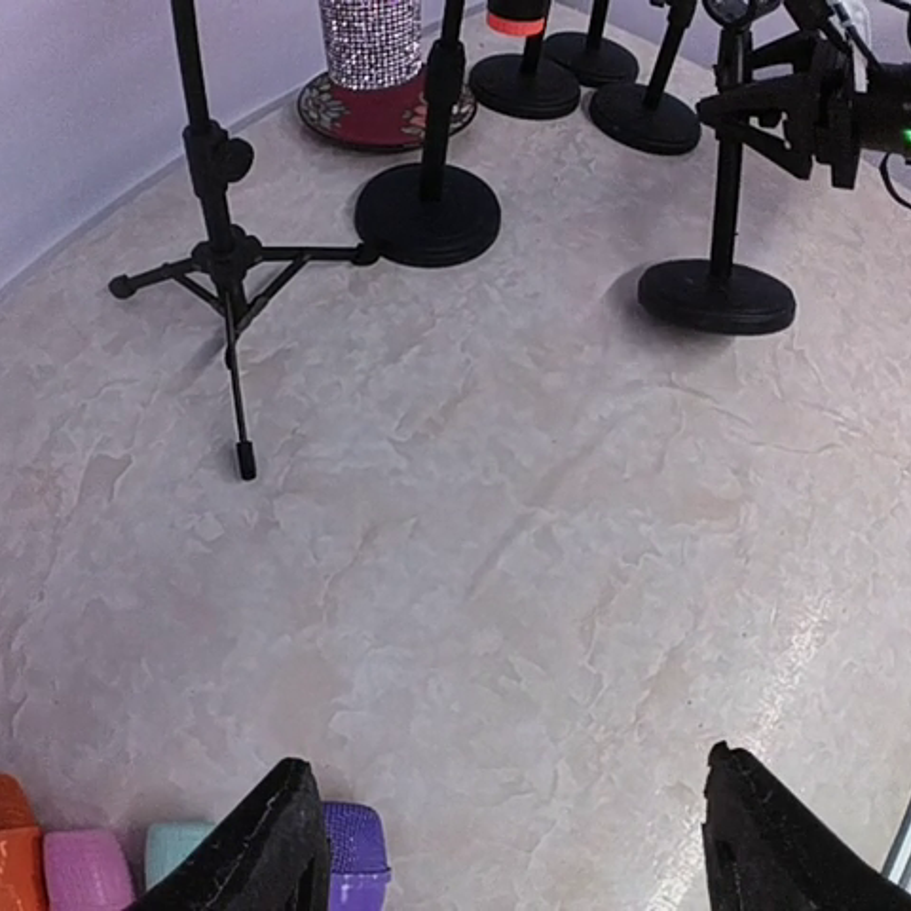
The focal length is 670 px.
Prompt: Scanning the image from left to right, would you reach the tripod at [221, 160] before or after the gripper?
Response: before

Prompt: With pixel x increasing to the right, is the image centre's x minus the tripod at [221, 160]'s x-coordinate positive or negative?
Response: positive

